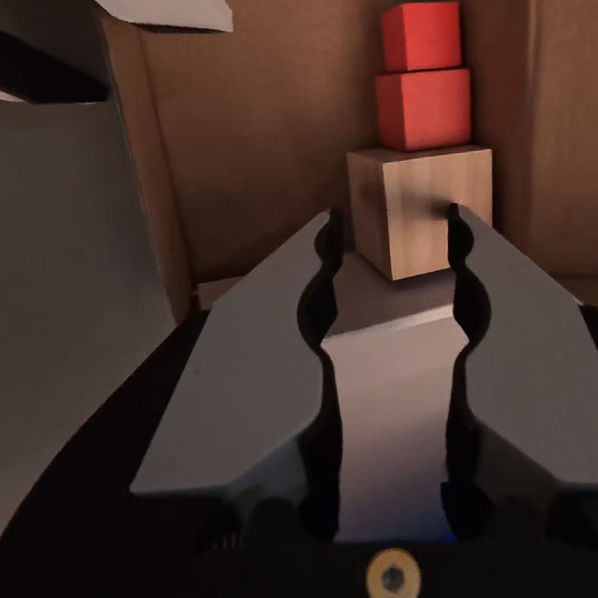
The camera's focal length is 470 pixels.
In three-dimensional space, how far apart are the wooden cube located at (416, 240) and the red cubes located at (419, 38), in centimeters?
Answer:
about 7 cm
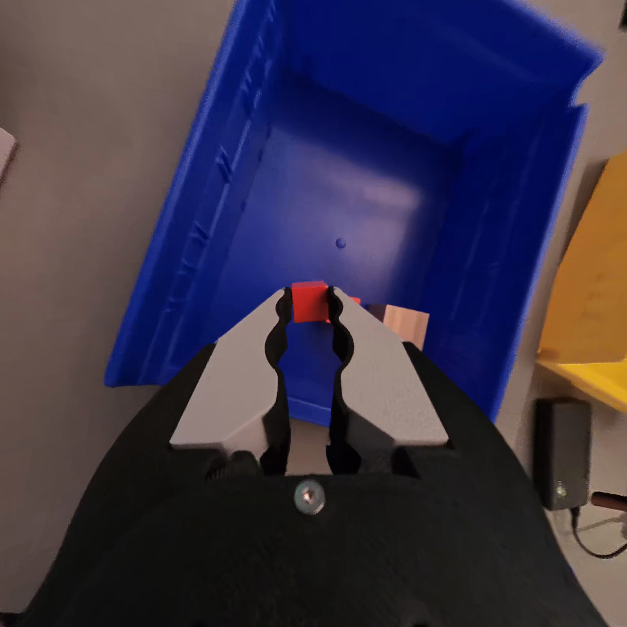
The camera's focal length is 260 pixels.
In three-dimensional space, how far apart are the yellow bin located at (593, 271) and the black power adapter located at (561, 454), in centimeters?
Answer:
about 21 cm
